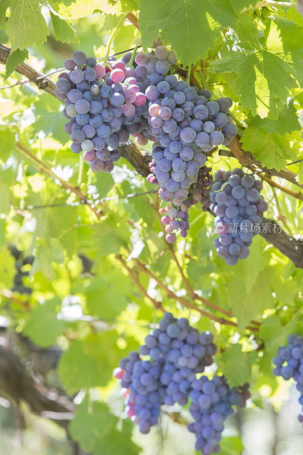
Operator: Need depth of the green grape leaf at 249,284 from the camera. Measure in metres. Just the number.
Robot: 0.827
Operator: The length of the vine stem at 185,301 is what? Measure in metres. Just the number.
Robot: 0.191
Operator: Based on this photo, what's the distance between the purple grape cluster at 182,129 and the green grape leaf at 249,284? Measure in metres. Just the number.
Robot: 0.283
